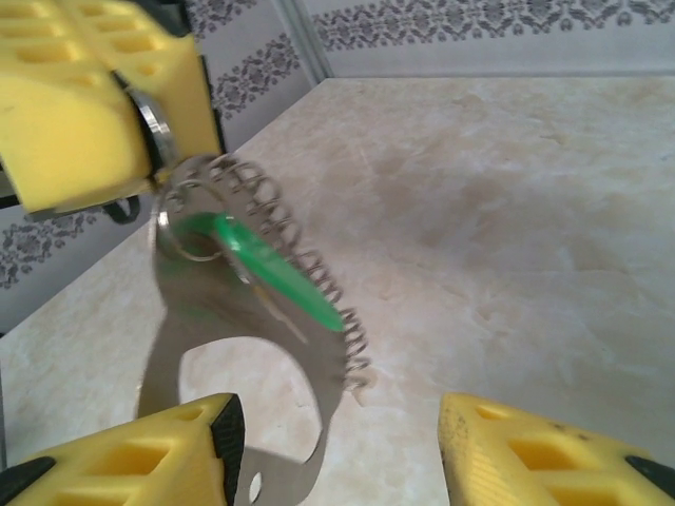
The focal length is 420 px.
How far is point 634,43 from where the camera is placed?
1.449ft

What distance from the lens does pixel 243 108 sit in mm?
782

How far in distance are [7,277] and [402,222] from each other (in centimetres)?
60.4

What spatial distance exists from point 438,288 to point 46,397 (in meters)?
0.44

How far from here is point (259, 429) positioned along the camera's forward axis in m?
0.32

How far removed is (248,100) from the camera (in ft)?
2.57

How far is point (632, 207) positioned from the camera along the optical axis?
1.048ft

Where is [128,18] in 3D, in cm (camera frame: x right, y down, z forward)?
(-5.7, -6.5, 11.1)

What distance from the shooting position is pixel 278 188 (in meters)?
0.57

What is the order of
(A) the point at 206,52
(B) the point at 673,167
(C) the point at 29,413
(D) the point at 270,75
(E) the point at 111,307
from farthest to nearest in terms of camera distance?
(D) the point at 270,75, (A) the point at 206,52, (E) the point at 111,307, (C) the point at 29,413, (B) the point at 673,167

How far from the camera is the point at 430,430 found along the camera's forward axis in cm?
26.4

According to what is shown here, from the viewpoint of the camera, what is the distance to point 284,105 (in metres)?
0.83

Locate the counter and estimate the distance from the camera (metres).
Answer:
(506,211), 0.370 metres

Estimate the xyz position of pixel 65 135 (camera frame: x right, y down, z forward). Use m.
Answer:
(-0.056, -0.025, 0.084)

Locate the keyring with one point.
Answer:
[167, 337]

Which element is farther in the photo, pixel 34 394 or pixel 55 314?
pixel 55 314

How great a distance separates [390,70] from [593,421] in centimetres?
64.8

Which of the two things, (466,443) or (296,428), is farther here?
(296,428)

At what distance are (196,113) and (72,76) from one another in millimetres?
27

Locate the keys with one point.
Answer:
[280, 274]
